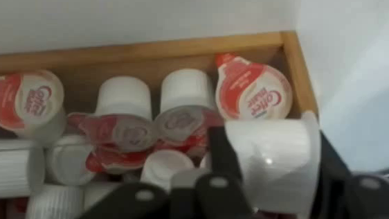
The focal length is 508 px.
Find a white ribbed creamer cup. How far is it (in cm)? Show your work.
Position in the image: (280, 166)
Opposite edges: (271, 119), (281, 213)
Apparent size = sqrt((281 - 271)**2 + (213 - 119)**2) = 95 px
Physical size ~ 3.0 cm
Depth = focal length * physical size / apparent size = 508 * 3.0 / 95 = 16.0 cm
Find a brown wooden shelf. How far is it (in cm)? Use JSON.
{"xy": [126, 54], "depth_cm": 24.8}
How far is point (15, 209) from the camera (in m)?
0.268
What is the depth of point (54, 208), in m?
0.253
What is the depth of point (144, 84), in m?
0.261
